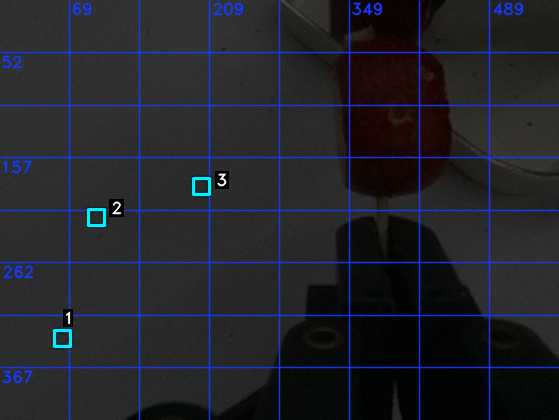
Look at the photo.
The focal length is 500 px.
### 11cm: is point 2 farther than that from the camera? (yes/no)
Yes.

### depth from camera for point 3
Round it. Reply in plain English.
Close to 16cm.

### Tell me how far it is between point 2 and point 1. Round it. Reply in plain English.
Roughly 4cm.

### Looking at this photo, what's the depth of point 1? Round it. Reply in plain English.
The camera is 13cm from point 1.

